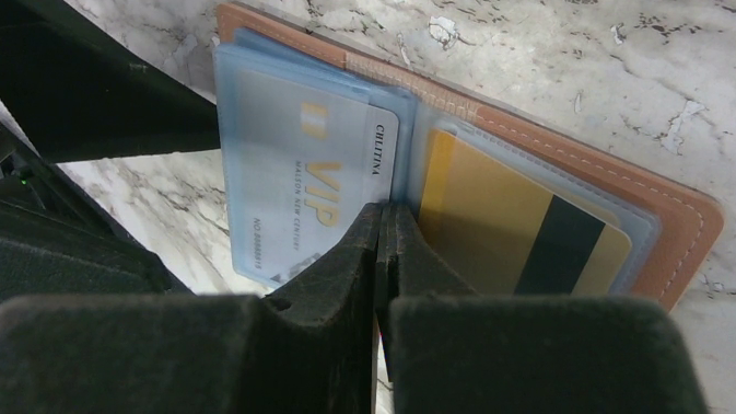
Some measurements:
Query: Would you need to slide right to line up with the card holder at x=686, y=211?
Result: Yes
